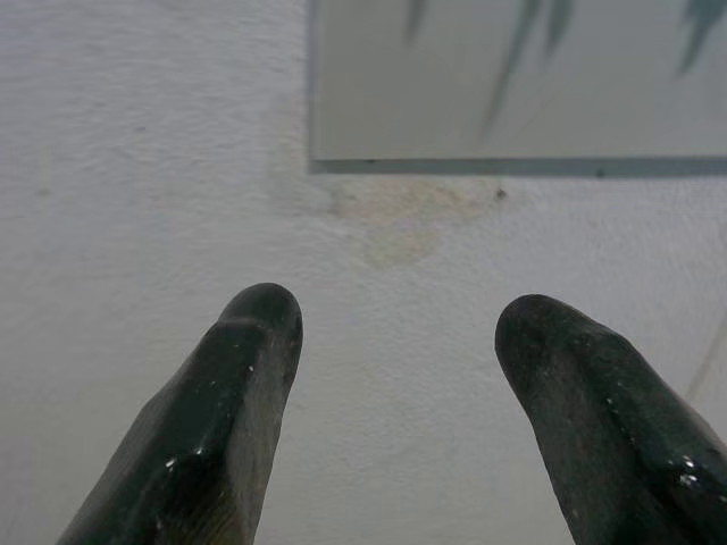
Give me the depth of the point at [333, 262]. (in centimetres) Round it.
23 centimetres.

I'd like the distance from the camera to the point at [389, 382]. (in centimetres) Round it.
28 centimetres.

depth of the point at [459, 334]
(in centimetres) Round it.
27 centimetres.

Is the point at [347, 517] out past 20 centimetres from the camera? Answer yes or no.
Yes.

